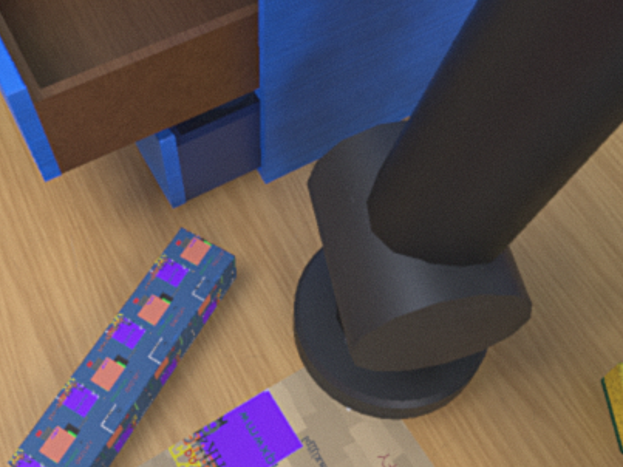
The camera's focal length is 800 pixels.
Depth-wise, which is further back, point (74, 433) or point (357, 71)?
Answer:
point (357, 71)
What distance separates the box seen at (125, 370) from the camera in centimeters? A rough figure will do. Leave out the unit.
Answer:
55
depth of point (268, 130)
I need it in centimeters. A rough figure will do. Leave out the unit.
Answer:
61
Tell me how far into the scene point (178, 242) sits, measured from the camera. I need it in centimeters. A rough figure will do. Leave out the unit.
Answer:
60
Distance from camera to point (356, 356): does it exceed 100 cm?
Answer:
no
